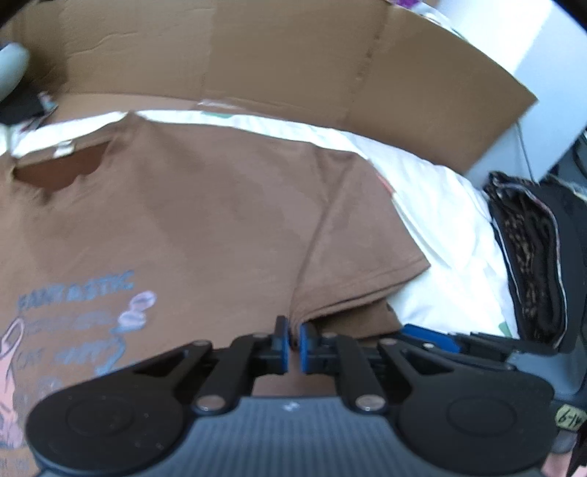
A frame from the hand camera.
Prompt: the spot at pixel (x=439, y=225) further than 37 cm from cam
Response: no

Prompt: What distance is there between the spot at pixel (x=307, y=183) and the spot at pixel (x=323, y=220)?
Response: 4.5 cm

Prompt: What distance separates the spot at pixel (x=103, y=102) from the spot at pixel (x=439, y=225)?
Response: 50.5 cm

Prompt: From the viewpoint of this shot, is the spot at pixel (x=307, y=183) under 60 cm away?
Response: yes

Prompt: What is the distance between the camera and the spot at pixel (x=81, y=141)?
Response: 20.1 cm

